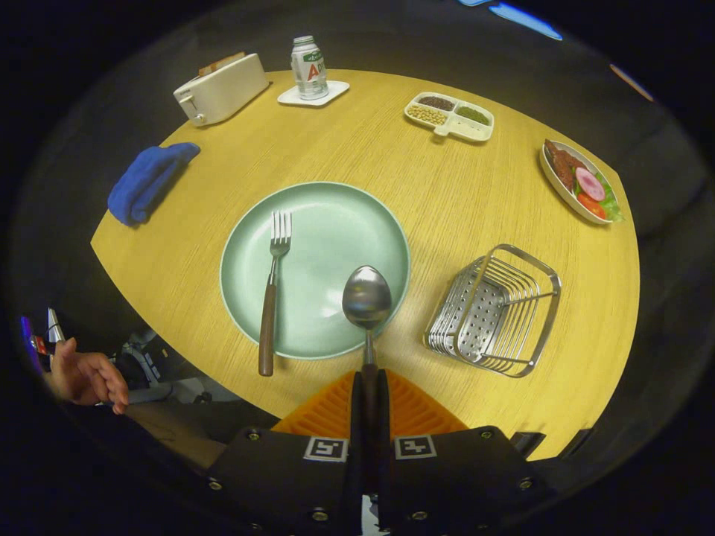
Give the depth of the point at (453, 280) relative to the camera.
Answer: approx. 23.9 centimetres
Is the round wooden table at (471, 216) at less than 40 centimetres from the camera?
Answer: yes
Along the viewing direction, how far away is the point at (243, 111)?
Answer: approx. 40.0 centimetres
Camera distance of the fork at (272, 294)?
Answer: approx. 23.3 centimetres
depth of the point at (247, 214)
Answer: approx. 25.9 centimetres
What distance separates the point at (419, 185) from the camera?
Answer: approx. 29.7 centimetres
